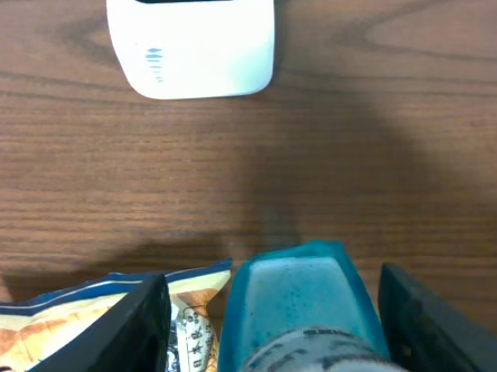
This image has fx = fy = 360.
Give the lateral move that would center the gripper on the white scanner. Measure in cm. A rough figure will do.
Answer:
left: 4cm
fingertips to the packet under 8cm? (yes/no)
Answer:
no
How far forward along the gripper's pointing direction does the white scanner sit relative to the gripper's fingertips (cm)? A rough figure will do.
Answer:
about 13cm
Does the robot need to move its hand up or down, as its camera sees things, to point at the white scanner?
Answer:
up
